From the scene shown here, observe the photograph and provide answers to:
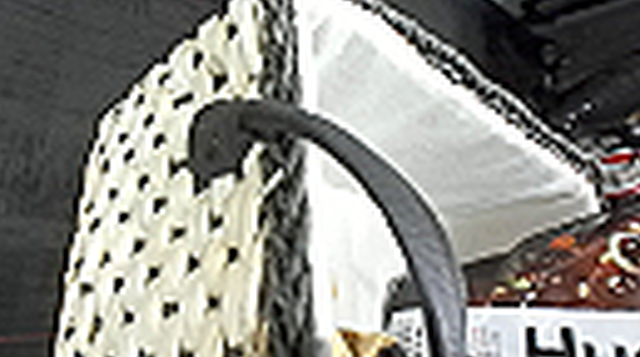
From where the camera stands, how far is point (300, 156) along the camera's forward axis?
14.3cm

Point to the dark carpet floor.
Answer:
(32,61)

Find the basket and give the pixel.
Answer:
[176, 250]

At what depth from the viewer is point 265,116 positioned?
0.133m

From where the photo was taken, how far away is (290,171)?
0.143 meters

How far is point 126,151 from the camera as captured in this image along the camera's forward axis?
0.202 meters

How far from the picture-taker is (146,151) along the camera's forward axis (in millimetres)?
192
